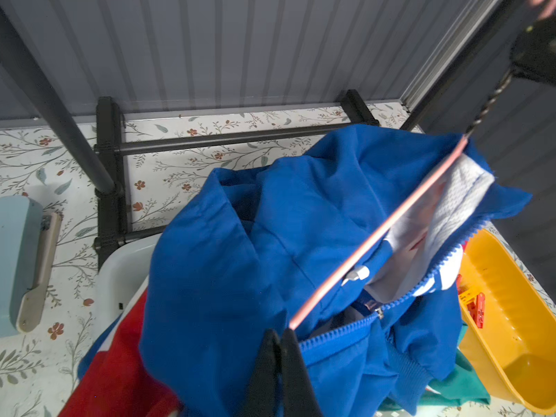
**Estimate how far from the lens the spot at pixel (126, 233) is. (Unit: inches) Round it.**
13 inches

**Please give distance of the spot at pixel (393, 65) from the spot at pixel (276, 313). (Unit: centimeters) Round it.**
73 centimeters

